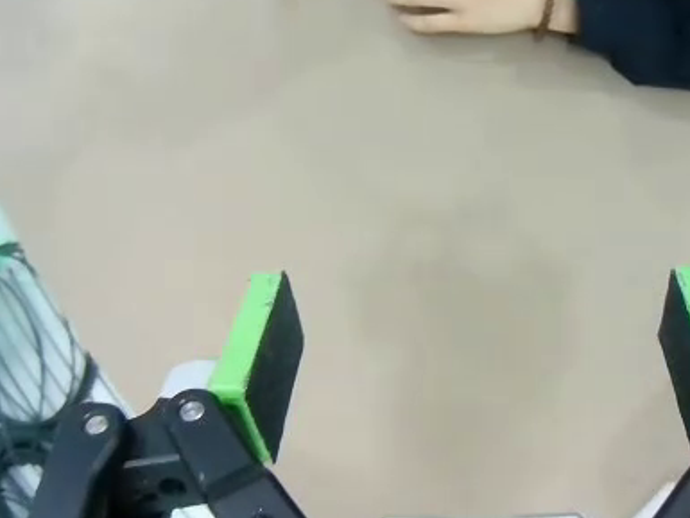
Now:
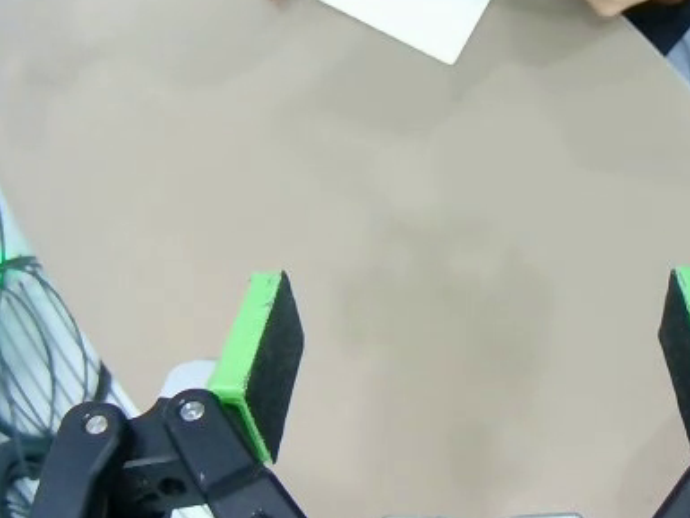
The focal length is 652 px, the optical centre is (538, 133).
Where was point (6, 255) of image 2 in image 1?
out of view
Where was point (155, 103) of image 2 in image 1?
[131, 83]
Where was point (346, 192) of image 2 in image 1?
[321, 166]
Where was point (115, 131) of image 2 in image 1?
[94, 113]
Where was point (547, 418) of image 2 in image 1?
[529, 395]
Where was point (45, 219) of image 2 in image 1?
[28, 203]
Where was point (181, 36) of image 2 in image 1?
[157, 15]
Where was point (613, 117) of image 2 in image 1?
[594, 83]
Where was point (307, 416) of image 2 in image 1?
hidden
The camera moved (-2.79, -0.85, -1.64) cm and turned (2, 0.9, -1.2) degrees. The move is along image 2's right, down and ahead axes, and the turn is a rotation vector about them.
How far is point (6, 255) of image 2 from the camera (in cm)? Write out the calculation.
Same point in image 1: out of view, so can't triangulate
Estimated depth ≈ 59.4 cm
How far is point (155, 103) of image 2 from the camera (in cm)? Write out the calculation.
Same point in image 1: (131, 83)
Lens distortion: too large to triangulate
Estimated depth ≈ 54.3 cm
